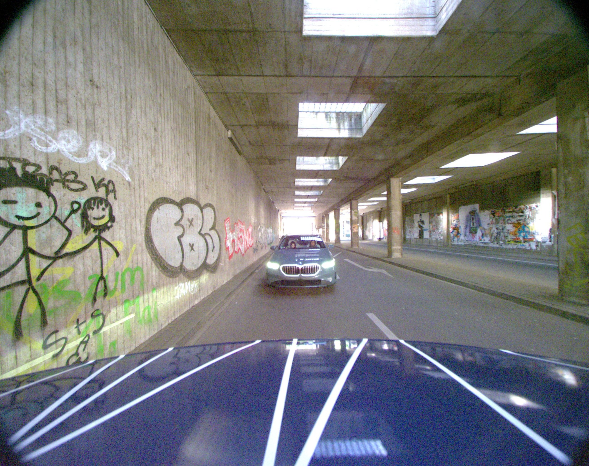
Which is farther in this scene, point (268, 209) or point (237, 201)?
point (268, 209)

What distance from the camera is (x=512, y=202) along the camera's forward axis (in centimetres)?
1259

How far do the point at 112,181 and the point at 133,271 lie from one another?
1153 millimetres

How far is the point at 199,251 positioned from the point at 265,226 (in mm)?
11343

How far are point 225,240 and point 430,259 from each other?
10946mm

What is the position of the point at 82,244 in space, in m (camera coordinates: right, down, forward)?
(-2.17, 0.09, 2.11)

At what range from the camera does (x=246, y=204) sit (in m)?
9.51

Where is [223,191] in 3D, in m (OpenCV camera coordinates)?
(-2.21, -1.34, 6.32)

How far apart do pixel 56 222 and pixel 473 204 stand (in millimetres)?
20583

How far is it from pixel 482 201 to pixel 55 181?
20.0 m

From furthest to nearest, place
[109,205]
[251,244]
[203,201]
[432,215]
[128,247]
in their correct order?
[432,215], [251,244], [203,201], [128,247], [109,205]

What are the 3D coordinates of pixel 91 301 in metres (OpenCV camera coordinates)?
(-2.14, 0.69, 2.17)

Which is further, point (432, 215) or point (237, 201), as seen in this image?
point (432, 215)

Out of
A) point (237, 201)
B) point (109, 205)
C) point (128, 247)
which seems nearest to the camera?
point (109, 205)

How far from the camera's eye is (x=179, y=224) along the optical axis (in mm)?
3862

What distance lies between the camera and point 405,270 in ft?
26.5

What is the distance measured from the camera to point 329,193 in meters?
17.1

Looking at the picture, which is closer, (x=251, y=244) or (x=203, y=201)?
(x=203, y=201)

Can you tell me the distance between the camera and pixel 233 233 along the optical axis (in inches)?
289

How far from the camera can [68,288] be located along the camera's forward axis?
1955 millimetres

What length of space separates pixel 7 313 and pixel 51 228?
2.29ft

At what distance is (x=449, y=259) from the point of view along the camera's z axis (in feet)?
37.6

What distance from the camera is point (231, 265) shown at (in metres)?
7.01
